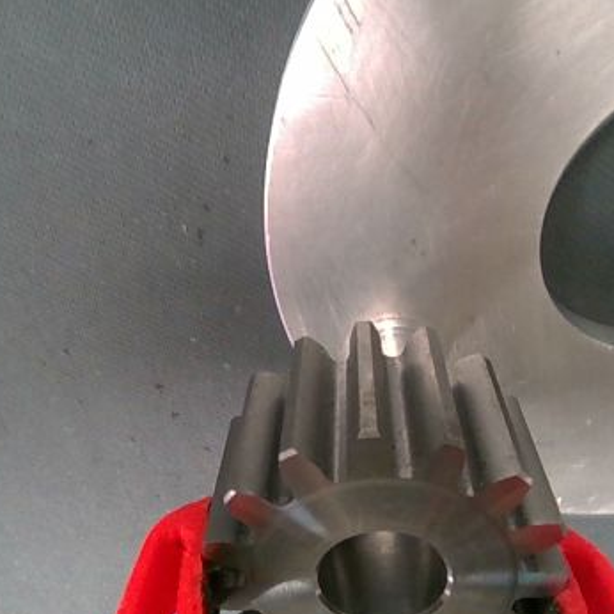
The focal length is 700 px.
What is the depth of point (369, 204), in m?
0.11
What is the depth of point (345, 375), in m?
0.09
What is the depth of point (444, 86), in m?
0.10
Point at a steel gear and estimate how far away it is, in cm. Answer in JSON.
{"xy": [384, 519], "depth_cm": 7.5}
